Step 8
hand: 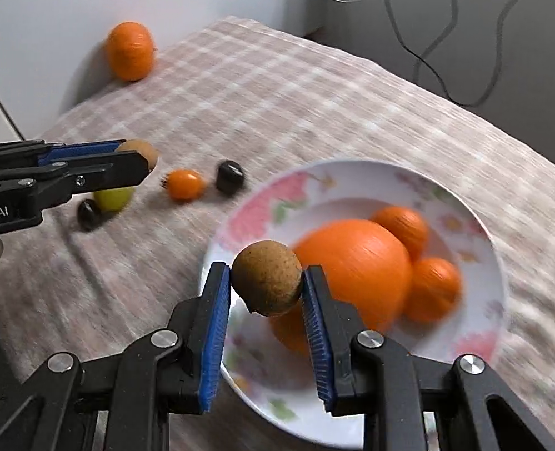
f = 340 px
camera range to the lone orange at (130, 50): 0.328 m.
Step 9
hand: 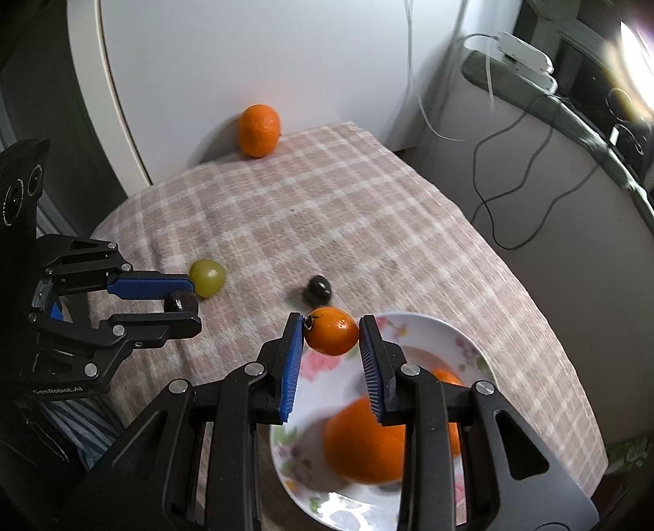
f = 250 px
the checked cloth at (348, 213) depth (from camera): 0.278 m.
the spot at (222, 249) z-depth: 0.236 m.
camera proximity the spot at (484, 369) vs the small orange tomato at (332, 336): The small orange tomato at (332, 336).
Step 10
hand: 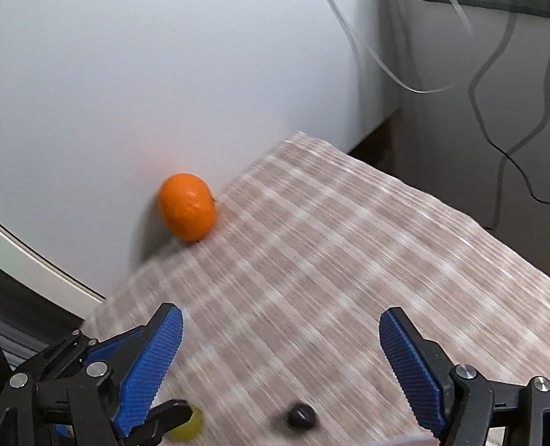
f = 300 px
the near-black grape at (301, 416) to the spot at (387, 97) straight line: 0.536 m.
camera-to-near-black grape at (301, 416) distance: 0.175 m.
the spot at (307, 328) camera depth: 0.232 m.
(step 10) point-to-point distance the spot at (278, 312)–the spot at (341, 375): 0.077 m.
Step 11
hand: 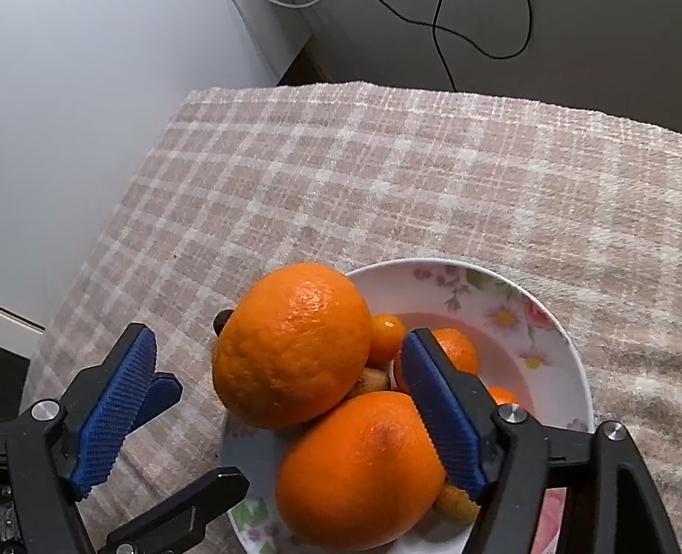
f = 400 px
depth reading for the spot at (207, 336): 0.267 m.
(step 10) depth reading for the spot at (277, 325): 0.242 m.
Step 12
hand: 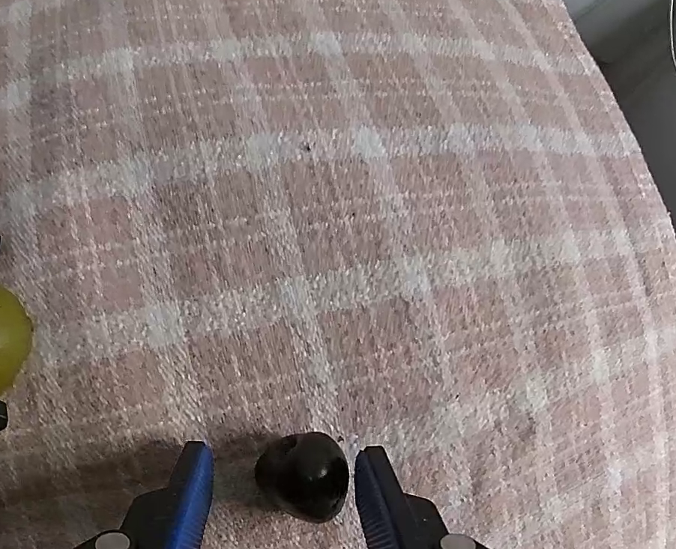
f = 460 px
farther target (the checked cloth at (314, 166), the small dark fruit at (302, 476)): The checked cloth.
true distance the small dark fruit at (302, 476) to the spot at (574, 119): 0.199 m.
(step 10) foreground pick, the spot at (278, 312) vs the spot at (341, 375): The spot at (341, 375).
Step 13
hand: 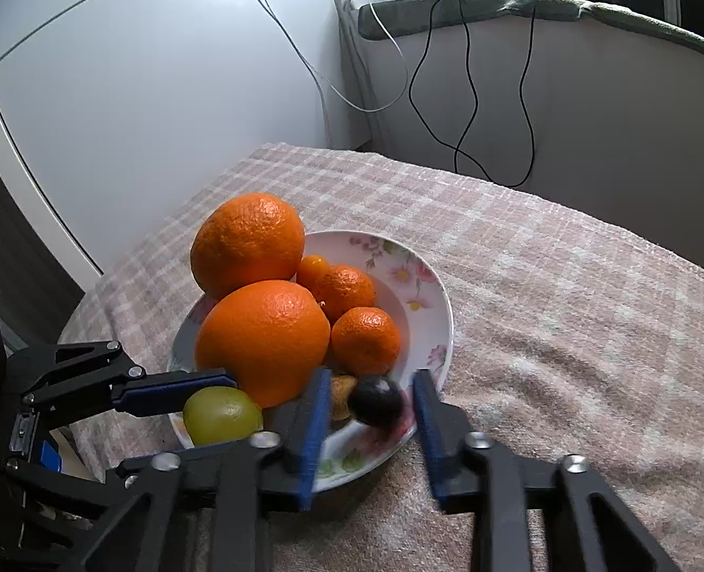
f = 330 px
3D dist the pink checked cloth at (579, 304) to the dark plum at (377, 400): 0.155 m.
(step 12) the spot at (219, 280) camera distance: 0.131 m.
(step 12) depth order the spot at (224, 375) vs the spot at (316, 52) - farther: The spot at (316, 52).
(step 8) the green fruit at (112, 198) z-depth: 0.242 m.
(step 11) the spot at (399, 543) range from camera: 0.159 m.
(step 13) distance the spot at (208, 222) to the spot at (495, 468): 0.182 m.
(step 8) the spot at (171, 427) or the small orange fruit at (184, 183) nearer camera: The spot at (171, 427).
